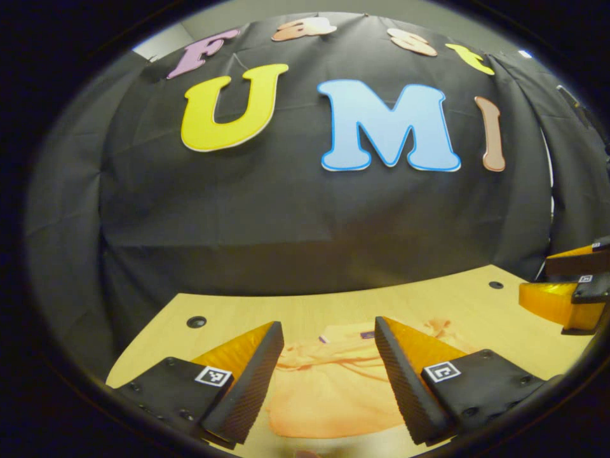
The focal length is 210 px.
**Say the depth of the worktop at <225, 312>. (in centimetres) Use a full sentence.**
The estimated depth of the worktop at <225, 312> from the camera is 45.5 centimetres.

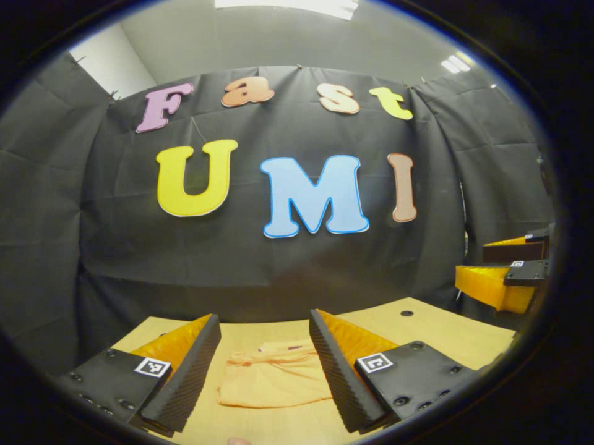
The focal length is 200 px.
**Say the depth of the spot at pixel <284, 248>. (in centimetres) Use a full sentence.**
The estimated depth of the spot at pixel <284, 248> from the camera is 69.4 centimetres.

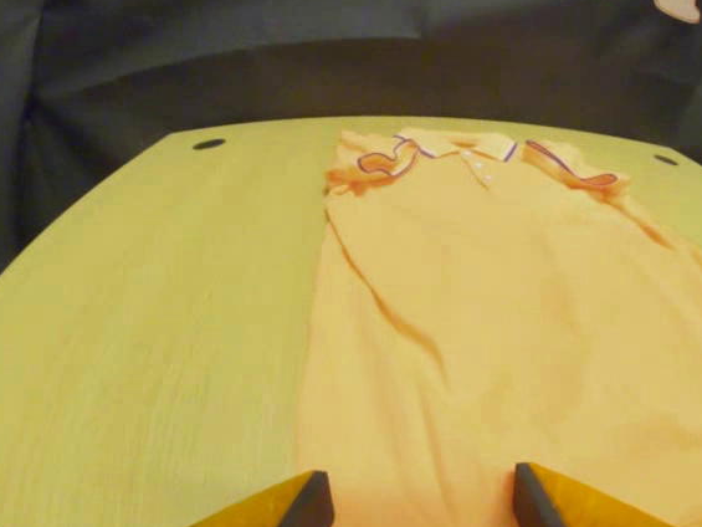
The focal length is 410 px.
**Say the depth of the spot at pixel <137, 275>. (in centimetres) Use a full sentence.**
The estimated depth of the spot at pixel <137, 275> from the camera is 29.8 centimetres.

